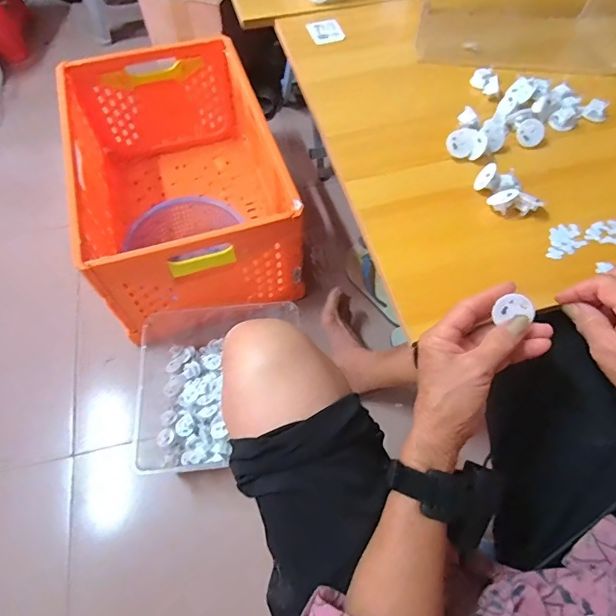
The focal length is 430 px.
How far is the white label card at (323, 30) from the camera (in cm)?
68.1
